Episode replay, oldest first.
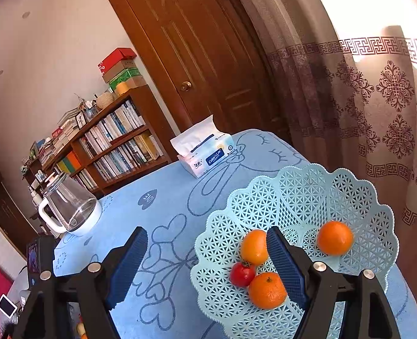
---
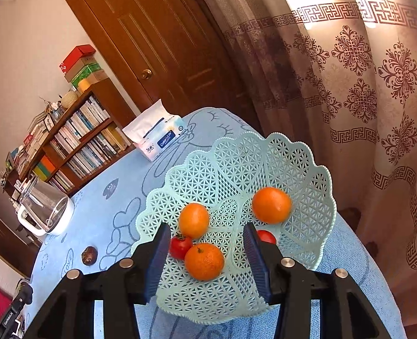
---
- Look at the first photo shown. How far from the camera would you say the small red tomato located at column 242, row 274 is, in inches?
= 7
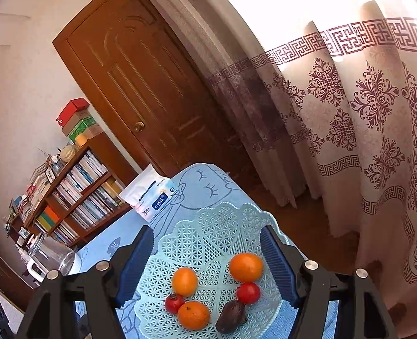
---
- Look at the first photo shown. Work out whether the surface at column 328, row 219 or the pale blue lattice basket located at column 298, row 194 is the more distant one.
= pale blue lattice basket located at column 298, row 194
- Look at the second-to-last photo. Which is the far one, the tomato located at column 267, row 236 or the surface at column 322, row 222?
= tomato located at column 267, row 236
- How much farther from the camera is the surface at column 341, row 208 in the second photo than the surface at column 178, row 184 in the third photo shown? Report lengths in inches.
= 7
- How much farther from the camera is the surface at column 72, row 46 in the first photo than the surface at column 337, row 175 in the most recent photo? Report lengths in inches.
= 20
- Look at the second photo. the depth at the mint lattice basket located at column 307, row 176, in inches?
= 7
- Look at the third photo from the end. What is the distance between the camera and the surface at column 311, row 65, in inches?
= 25
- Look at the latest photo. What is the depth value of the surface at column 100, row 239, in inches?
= 22
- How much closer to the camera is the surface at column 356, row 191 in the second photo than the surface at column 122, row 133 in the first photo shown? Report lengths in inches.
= 27
